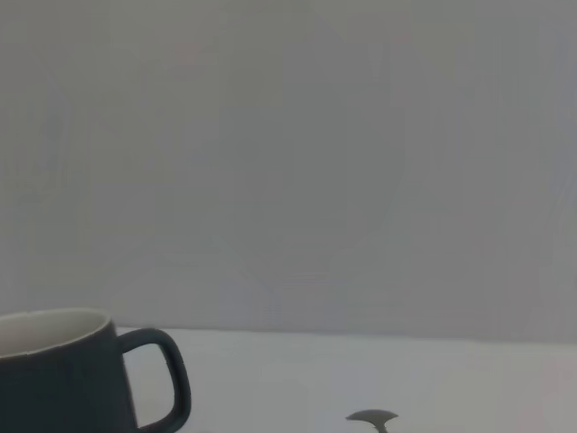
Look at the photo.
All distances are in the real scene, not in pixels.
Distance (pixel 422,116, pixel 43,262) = 40.0 centimeters
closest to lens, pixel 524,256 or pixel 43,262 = pixel 524,256
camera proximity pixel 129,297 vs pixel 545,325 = pixel 545,325
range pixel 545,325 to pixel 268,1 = 33.9 centimeters
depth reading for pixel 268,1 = 48.4 centimeters
